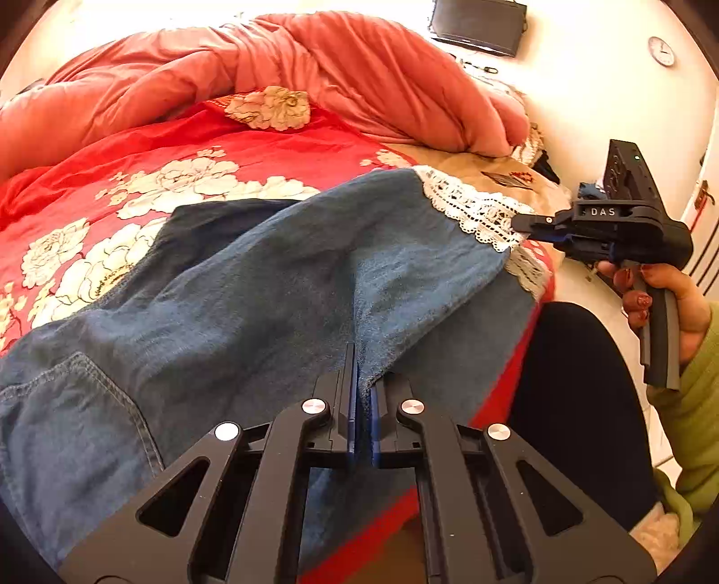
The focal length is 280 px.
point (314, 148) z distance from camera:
40 cm
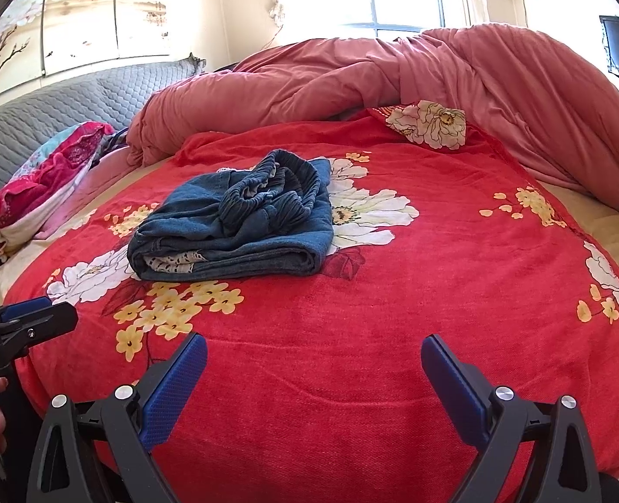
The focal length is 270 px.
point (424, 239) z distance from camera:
22 cm
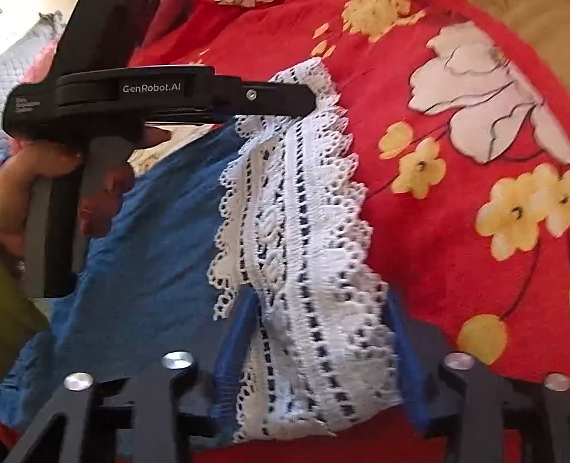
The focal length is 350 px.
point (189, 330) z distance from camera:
15 cm
